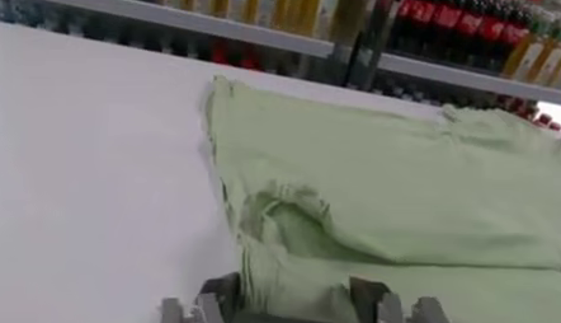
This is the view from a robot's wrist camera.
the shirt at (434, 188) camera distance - 380 millimeters
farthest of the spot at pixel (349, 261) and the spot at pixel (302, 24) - The spot at pixel (302, 24)
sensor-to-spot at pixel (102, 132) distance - 326 millimeters
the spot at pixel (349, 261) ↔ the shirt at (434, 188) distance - 158 millimeters
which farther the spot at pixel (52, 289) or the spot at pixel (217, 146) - The spot at pixel (217, 146)
